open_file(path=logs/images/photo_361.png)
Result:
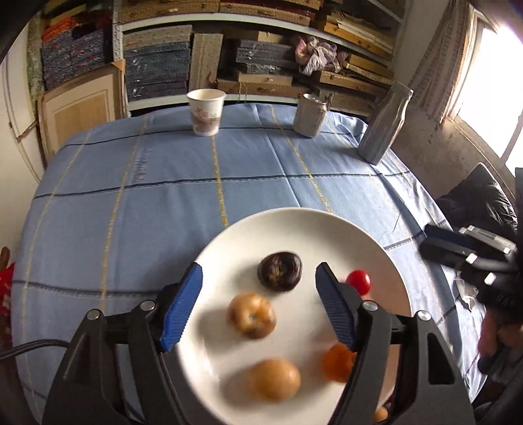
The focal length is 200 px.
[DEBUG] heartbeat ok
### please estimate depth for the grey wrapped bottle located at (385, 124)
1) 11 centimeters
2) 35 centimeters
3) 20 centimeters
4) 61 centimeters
2

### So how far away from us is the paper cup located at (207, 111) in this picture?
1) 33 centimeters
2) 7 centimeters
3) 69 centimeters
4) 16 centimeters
1

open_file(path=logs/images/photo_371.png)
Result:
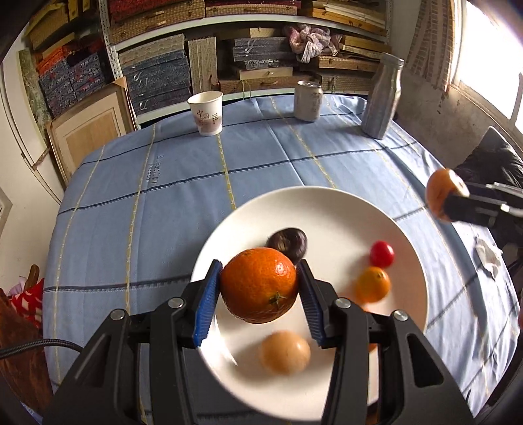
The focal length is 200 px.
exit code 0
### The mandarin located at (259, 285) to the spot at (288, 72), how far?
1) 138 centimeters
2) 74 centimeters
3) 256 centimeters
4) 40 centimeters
1

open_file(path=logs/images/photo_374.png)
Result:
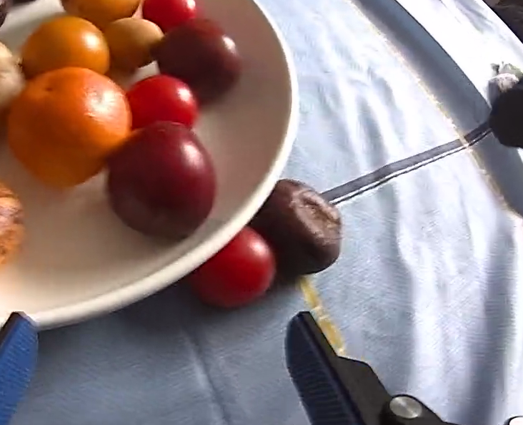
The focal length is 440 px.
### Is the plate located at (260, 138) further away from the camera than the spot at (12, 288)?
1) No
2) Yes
2

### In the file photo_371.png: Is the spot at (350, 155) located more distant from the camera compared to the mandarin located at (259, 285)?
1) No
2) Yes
2

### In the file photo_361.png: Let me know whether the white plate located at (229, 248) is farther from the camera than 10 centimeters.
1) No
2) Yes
2

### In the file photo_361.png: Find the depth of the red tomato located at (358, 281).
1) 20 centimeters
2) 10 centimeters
1

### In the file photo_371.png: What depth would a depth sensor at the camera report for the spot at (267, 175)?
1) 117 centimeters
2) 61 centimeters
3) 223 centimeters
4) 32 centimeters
4

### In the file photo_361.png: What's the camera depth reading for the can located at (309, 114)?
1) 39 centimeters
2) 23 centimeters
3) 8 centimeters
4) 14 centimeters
1

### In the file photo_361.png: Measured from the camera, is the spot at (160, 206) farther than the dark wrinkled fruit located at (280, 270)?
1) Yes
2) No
1

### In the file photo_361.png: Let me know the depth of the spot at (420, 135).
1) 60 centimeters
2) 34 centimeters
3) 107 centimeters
3

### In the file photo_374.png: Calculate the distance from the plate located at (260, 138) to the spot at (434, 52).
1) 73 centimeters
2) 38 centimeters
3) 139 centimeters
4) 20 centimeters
4

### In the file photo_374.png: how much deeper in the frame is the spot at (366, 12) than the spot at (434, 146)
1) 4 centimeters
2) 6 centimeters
2

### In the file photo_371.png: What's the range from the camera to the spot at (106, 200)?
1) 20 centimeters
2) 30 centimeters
2

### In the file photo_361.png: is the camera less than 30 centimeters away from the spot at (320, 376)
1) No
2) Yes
2

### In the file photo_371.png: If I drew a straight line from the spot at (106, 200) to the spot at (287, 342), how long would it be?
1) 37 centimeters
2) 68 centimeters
1

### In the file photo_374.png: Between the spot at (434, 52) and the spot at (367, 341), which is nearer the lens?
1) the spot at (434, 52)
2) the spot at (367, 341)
2

